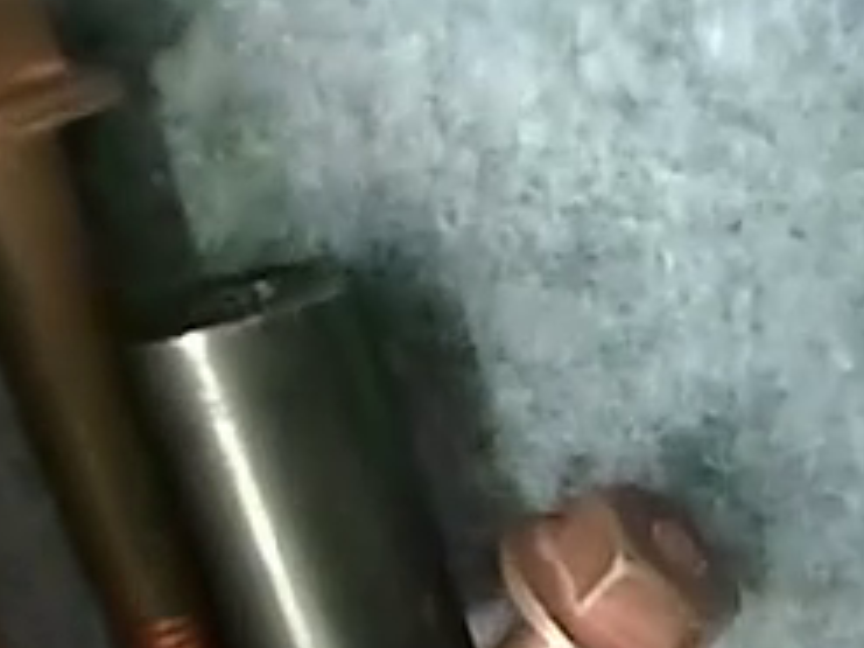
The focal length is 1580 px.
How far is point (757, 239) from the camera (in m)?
0.122
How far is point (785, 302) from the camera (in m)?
0.124
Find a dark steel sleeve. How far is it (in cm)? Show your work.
Location: (260, 383)
Opposite edges: (201, 552), (419, 477)
Apparent size = √((419 - 201)² + (552 - 477)²) = 231 px
Actual size ≈ 1.7 cm
Distance from the camera = focal length · actual size / apparent size = 1580 · 1.7 / 231 = 11.6 cm
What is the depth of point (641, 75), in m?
0.118
